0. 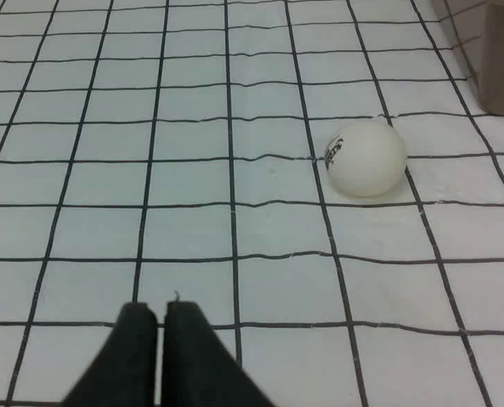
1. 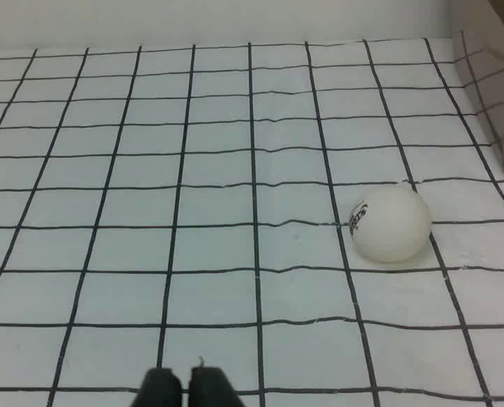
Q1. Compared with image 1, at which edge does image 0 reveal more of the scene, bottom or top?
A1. bottom

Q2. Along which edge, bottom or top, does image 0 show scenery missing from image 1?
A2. bottom

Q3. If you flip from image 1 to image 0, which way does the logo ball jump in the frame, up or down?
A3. up

